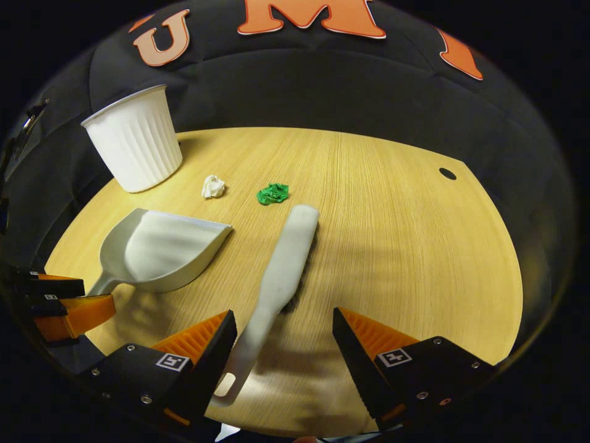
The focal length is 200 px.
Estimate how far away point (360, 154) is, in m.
0.383
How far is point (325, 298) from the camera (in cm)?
19.5
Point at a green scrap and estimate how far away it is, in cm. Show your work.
Pixel: (272, 194)
Edge pixels: (257, 194), (287, 194)
Size in pixels = 287 - 257 = 30 px
True size ≈ 4.8 cm
Depth = focal length × true size / size in pixels = 200 × 4.8 / 30 = 32.0 cm
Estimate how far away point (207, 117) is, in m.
0.518
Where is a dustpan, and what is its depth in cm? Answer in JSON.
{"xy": [160, 245], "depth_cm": 26.4}
